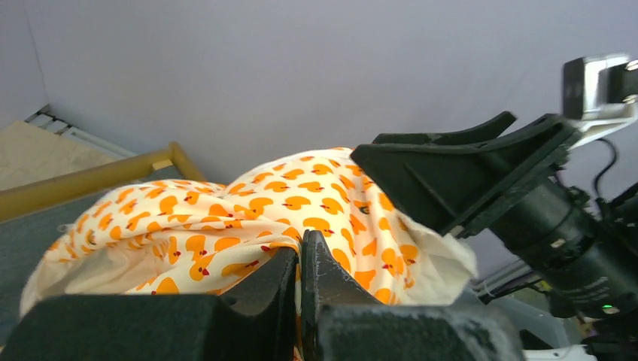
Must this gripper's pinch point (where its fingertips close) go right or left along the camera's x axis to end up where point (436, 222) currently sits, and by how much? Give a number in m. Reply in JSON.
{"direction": "right", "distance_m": 0.081}

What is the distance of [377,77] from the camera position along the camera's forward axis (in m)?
0.48

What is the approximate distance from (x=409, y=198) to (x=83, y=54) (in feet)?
2.08

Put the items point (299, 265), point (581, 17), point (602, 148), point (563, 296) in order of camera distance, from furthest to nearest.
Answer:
point (602, 148) → point (581, 17) → point (563, 296) → point (299, 265)

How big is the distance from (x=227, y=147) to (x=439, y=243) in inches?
20.36

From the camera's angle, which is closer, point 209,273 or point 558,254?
point 209,273

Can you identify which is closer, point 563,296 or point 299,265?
point 299,265

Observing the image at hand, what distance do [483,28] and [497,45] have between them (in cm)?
3.2

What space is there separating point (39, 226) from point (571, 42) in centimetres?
74.4

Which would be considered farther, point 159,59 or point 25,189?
point 159,59

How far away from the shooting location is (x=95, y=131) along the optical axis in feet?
2.22

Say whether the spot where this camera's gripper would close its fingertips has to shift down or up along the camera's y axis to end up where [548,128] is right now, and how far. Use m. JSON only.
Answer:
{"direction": "up", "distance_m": 0.053}

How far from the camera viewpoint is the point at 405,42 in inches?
17.51

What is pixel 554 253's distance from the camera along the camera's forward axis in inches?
8.55

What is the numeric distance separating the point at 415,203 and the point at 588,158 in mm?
514

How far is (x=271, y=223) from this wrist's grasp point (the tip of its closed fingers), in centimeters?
1.7

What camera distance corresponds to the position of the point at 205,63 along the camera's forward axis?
52.5 centimetres

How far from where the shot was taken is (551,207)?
213 mm

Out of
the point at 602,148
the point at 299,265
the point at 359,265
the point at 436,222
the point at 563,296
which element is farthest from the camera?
the point at 602,148

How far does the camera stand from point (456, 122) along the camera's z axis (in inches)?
20.12

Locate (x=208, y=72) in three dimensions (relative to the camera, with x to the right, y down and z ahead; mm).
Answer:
(-193, -184, 535)

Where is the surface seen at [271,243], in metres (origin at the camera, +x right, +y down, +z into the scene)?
(-0.022, 0.025, 0.134)

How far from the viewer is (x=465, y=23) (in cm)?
41.8

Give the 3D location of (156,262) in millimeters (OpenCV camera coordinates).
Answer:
(-85, 40, 162)

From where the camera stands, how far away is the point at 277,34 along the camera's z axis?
1.549 ft

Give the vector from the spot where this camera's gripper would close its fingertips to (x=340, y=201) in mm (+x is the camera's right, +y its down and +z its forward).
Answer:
(18, -14, 42)

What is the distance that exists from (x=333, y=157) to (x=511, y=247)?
144 mm
